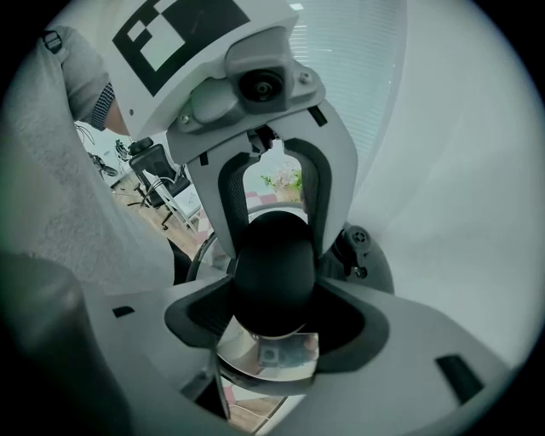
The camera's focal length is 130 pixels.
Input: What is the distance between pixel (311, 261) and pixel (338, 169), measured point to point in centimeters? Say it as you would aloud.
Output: seven centimetres
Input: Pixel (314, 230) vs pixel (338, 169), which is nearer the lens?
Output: pixel (338, 169)
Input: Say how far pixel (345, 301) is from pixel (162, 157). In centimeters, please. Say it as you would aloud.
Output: two hundred five centimetres
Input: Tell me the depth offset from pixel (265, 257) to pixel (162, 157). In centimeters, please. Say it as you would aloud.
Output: one hundred fifteen centimetres
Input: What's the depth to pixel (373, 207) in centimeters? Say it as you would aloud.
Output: fifty-nine centimetres
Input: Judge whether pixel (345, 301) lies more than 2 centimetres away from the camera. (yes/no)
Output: yes
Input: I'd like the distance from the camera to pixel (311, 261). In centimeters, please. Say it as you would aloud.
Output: ten centimetres
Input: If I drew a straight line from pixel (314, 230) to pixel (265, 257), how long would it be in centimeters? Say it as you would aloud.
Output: five centimetres
